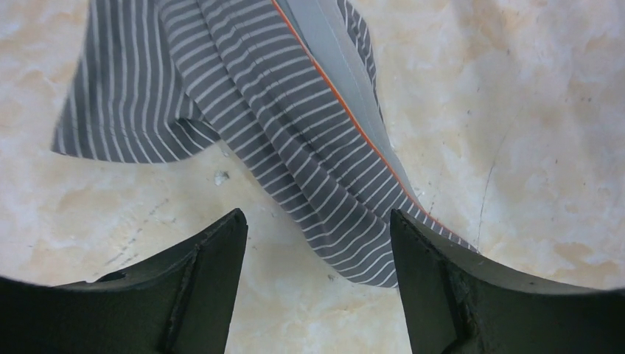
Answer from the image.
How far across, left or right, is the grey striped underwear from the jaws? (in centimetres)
5.7 cm to the left.
